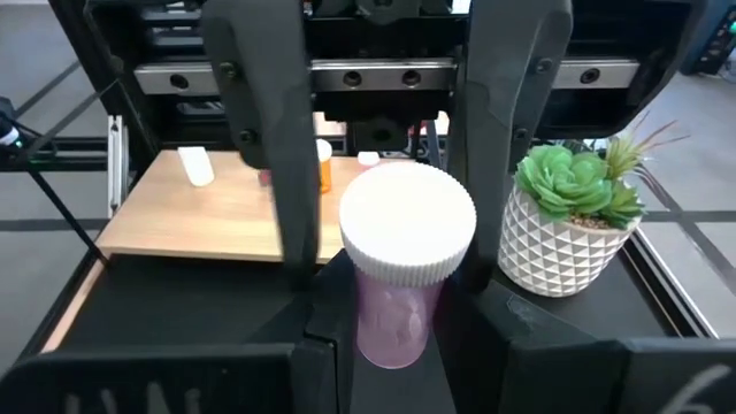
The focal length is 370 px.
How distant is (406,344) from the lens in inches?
3.73

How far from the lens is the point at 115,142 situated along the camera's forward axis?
1.821 feet

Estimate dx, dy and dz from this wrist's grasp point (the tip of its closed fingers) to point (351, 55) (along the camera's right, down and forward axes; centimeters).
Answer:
(-1.6, -7.0, 1.9)

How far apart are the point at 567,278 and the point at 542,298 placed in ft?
0.154

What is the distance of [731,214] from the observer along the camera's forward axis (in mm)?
1744

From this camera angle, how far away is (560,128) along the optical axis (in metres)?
0.146

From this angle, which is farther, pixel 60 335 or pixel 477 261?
pixel 60 335

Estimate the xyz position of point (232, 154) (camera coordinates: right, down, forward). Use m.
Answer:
(-0.209, -0.081, 0.587)

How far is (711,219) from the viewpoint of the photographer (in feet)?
5.657

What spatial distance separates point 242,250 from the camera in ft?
1.489

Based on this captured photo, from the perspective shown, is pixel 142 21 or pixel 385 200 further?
pixel 142 21

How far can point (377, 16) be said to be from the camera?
12.0 cm

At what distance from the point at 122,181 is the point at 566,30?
0.618 meters

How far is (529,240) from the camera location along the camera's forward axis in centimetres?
41.6

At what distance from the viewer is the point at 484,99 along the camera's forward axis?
0.306 ft

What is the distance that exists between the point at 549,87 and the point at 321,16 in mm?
75

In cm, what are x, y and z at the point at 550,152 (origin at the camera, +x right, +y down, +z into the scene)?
(20.4, -5.9, 41.1)

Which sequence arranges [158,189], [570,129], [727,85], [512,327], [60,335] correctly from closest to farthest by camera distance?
[512,327], [570,129], [60,335], [158,189], [727,85]

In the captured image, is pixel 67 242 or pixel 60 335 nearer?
pixel 60 335

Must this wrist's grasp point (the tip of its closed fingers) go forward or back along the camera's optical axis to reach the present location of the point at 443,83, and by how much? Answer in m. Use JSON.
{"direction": "forward", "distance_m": 0.019}

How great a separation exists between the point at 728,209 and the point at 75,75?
3.876 meters

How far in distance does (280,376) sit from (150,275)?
0.528 m

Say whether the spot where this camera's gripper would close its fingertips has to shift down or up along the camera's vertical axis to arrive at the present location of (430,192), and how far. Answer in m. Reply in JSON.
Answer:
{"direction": "up", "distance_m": 0.021}

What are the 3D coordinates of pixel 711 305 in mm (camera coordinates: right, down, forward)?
(1297, 373, 1390)

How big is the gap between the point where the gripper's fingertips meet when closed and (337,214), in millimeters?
390

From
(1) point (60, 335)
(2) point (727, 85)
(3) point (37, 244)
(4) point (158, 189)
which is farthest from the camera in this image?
(2) point (727, 85)

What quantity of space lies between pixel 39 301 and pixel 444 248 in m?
1.819
